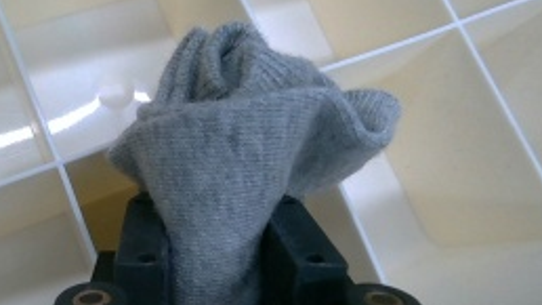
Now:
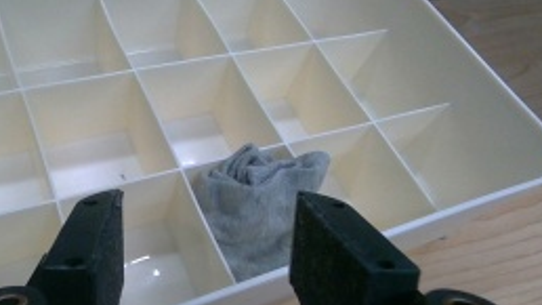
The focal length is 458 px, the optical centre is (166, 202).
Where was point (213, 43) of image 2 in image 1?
out of view
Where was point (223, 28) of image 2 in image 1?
out of view
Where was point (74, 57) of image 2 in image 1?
out of view
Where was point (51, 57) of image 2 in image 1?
out of view
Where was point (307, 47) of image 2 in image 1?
out of view
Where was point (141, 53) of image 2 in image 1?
out of view
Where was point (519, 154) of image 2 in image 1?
out of view
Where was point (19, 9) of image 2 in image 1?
out of view
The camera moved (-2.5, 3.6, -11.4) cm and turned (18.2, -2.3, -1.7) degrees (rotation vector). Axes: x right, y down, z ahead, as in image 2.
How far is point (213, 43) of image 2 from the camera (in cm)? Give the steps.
In image 1: out of view, so can't triangulate
Estimated depth ≈ 26.6 cm
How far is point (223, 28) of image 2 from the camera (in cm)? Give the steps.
In image 1: out of view, so can't triangulate
Estimated depth ≈ 31.7 cm
